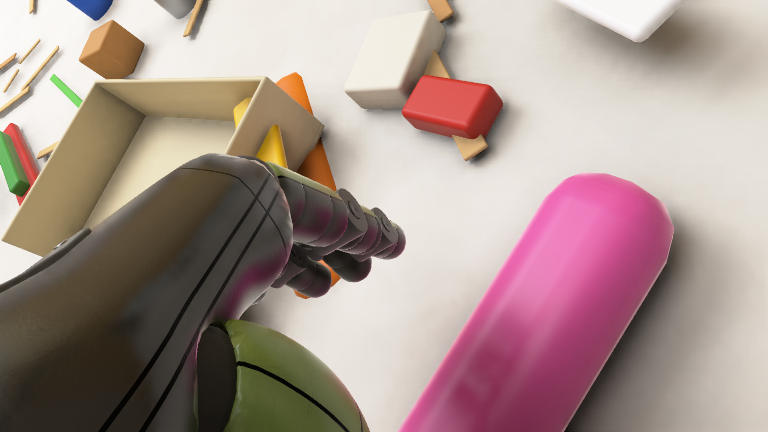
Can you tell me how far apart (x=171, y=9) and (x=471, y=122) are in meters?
0.47

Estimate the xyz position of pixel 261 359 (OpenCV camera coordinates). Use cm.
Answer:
(-2.0, 2.3, 9.7)

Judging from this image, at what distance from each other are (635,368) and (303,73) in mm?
336

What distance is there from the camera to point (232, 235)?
11.3cm

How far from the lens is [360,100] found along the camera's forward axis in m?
0.40

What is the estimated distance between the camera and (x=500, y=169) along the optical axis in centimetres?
32.1

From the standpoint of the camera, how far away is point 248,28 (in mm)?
566

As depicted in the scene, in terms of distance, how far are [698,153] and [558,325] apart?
10.9 centimetres

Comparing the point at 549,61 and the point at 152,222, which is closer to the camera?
the point at 152,222

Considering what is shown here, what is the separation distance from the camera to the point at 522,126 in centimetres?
32.6

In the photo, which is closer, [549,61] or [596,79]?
[596,79]

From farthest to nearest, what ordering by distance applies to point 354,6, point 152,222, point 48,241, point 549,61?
point 48,241 > point 354,6 > point 549,61 > point 152,222

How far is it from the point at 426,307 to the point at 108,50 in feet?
1.73

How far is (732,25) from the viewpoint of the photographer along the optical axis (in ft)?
0.92

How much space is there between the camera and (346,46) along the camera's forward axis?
45.8 cm

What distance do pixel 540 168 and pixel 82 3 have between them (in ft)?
2.50

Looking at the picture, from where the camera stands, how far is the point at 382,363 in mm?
310

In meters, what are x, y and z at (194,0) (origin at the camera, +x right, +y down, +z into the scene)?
(-0.209, -0.238, 0.662)

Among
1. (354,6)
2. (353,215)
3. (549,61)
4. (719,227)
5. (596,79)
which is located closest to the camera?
(353,215)

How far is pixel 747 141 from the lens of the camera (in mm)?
253

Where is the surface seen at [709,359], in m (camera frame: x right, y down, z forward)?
(0.122, 0.054, 0.226)

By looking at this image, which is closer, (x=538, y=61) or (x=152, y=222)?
(x=152, y=222)

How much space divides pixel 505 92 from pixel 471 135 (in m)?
0.04
